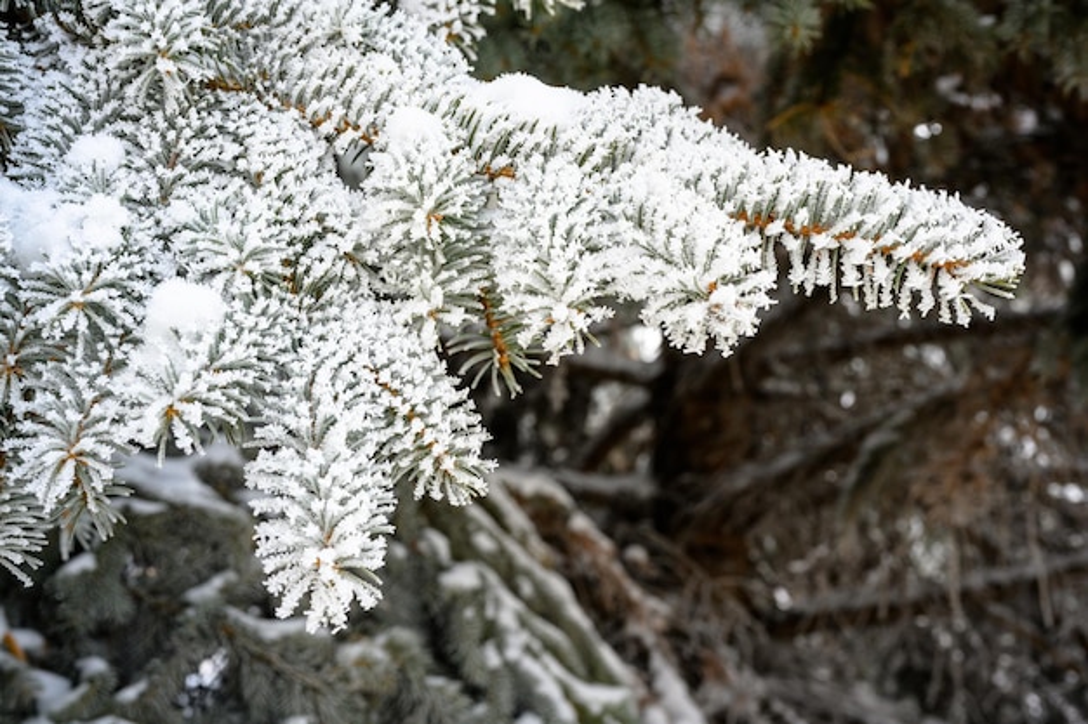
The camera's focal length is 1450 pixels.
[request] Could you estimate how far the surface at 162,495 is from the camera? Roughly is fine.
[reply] 118 centimetres.
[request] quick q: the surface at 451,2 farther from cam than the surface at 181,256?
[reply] Yes.
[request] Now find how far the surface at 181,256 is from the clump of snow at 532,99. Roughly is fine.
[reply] 21 centimetres.
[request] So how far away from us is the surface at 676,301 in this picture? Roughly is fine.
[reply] 72 centimetres.
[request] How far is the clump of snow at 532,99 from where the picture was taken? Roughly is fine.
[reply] 79 centimetres.
